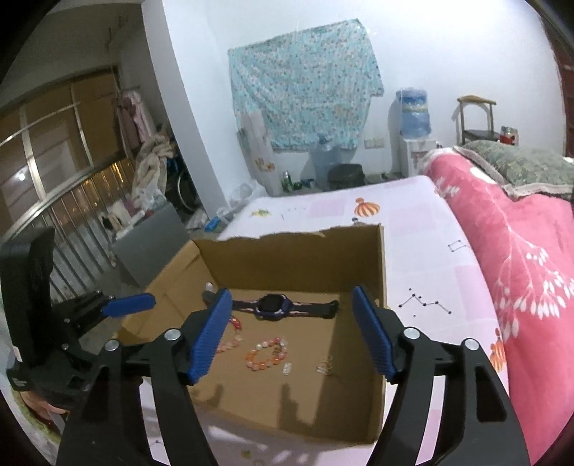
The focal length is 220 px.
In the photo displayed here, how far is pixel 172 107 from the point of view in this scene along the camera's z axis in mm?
1317

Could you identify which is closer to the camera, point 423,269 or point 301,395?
point 301,395

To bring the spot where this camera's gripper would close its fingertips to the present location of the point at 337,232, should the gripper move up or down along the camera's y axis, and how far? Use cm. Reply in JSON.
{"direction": "up", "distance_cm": 4.0}

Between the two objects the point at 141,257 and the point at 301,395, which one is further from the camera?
the point at 141,257

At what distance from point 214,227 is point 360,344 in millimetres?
1667

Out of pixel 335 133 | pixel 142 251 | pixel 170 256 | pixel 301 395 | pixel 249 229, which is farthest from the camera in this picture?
pixel 335 133

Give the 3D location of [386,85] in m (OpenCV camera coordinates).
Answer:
(0.733, -1.178, 1.333)

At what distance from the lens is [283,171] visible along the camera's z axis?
199.0 cm

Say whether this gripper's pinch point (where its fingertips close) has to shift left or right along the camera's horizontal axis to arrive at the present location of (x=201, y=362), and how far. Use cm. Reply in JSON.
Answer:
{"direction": "left", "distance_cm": 3.5}

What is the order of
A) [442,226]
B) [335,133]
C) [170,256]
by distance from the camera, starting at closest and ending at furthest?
[442,226] < [170,256] < [335,133]

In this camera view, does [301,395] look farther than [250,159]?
No

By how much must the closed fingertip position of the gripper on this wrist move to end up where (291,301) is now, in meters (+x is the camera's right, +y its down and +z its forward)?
(-0.004, 0.060, 0.187)

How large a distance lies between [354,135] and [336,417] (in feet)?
6.138

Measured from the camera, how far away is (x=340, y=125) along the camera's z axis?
5.412 feet

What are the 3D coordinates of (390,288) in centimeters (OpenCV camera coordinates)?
(13.9, 7.6, 29.1)

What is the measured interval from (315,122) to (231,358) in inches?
72.35

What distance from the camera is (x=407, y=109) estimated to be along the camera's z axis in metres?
1.251

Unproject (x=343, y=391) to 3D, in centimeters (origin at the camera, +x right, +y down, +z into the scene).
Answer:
(5.4, 16.9, 19.2)

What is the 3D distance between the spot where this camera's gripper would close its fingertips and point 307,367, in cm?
15.7

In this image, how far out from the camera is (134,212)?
138.2cm

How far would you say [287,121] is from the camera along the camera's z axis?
174.2cm

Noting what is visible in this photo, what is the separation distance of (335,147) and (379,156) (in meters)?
0.396

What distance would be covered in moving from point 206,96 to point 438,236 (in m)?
1.821

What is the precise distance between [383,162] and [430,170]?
4.380 ft

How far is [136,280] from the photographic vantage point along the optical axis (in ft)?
4.073

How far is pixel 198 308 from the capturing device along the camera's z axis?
1.108 ft

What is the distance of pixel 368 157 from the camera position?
1.752 metres
